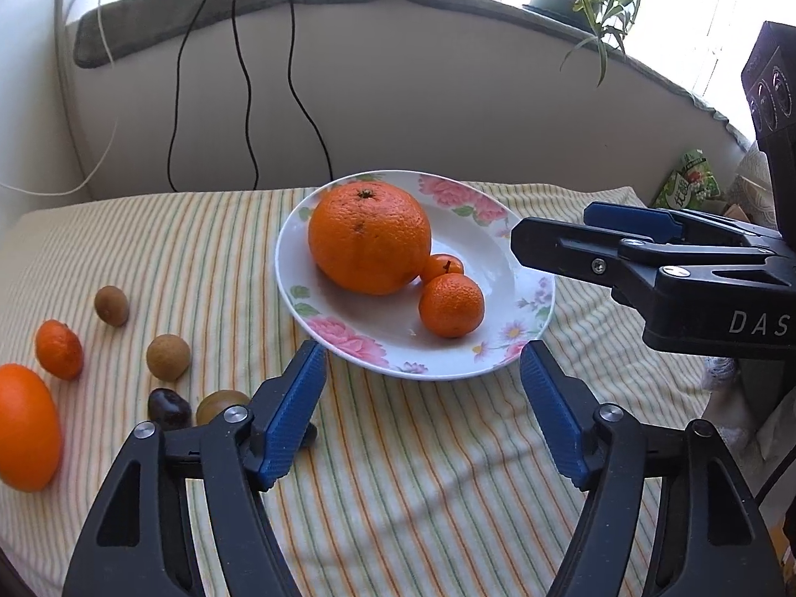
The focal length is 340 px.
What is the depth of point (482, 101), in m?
0.444
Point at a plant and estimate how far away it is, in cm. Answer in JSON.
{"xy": [610, 4], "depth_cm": 27.7}
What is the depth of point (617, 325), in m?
0.239
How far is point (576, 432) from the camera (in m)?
0.066
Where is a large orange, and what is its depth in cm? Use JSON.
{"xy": [370, 231], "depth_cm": 17.4}
